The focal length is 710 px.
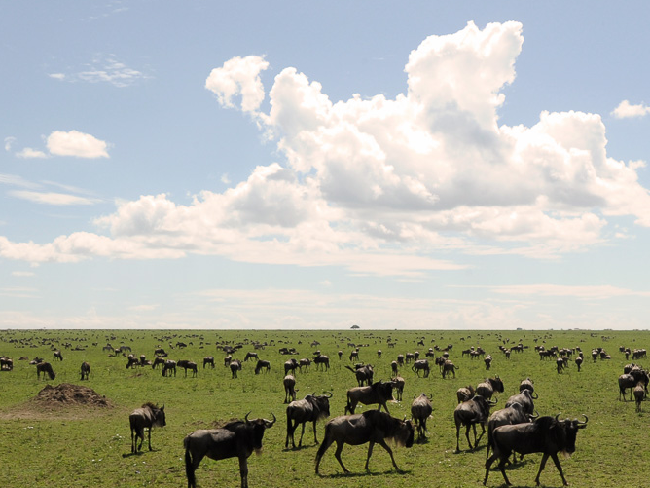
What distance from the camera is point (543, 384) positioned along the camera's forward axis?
182 feet

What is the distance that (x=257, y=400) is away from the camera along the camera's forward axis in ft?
164

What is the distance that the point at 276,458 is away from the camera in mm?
28280

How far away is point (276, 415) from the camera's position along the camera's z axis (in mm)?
42195

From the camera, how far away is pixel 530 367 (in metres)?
73.2

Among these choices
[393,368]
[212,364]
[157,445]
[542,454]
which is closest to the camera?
[542,454]

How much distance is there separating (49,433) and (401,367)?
44002 mm

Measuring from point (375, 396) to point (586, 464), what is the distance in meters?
11.9

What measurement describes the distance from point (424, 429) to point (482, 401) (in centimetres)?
420

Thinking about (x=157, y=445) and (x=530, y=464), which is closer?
(x=530, y=464)

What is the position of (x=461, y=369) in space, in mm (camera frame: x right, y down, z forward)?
(14140, 13035, 71075)

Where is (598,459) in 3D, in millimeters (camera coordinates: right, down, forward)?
(10481, 8347, 25224)

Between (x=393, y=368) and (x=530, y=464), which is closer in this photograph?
(x=530, y=464)

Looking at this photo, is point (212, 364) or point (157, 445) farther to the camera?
point (212, 364)

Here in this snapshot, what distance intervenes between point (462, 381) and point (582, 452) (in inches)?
1324

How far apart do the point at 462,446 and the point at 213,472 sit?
10.0 m

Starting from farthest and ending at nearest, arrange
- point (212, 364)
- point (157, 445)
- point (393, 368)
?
point (212, 364) → point (393, 368) → point (157, 445)

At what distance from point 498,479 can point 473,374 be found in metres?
44.6

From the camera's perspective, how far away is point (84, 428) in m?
38.8

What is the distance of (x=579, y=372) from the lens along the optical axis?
65.2m

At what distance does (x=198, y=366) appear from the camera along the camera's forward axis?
276 ft

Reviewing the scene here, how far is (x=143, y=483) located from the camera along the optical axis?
81.0ft

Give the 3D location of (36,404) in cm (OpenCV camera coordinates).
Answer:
(-1642, 986, 4724)
